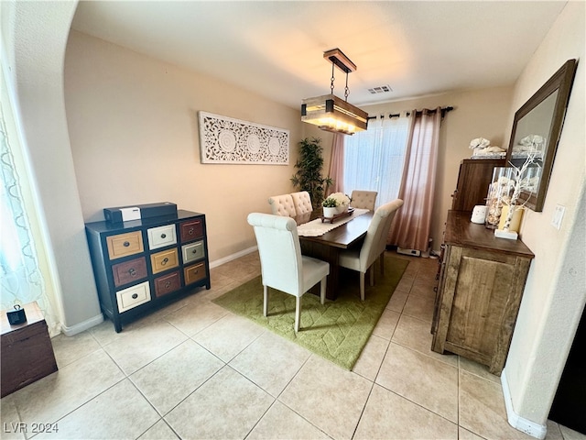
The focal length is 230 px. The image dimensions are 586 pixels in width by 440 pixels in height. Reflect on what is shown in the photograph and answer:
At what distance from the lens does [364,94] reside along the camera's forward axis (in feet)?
11.5

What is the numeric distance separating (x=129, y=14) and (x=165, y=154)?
4.05 ft

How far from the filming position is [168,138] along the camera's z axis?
2.65 meters

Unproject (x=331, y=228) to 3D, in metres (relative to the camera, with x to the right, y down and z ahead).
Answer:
(0.42, 0.09, 2.54)

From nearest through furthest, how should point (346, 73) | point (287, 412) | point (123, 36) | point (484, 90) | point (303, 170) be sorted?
point (287, 412)
point (123, 36)
point (346, 73)
point (484, 90)
point (303, 170)

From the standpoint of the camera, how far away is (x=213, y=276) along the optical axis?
308cm

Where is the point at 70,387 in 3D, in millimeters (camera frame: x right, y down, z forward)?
(-1441, 1080, 1517)

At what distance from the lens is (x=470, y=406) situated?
1.42 m

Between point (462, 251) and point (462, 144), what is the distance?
8.35 feet

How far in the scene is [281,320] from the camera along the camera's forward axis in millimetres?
2199

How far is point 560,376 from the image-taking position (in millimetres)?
1214

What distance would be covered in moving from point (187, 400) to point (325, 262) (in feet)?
4.94

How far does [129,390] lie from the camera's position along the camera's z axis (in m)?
1.50

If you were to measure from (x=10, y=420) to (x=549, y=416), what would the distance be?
3069 mm

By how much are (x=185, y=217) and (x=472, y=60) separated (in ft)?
10.7

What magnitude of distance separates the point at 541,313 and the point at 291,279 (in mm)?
1491

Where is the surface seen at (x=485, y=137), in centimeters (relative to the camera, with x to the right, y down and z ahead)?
(265, -113, 323)

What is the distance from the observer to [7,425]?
129cm

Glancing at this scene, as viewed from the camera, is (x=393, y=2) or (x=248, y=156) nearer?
(x=393, y=2)

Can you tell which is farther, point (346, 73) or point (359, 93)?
point (359, 93)

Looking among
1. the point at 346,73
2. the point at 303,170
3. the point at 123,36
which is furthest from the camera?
the point at 303,170

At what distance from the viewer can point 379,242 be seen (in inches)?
101

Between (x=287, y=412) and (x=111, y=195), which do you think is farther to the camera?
(x=111, y=195)
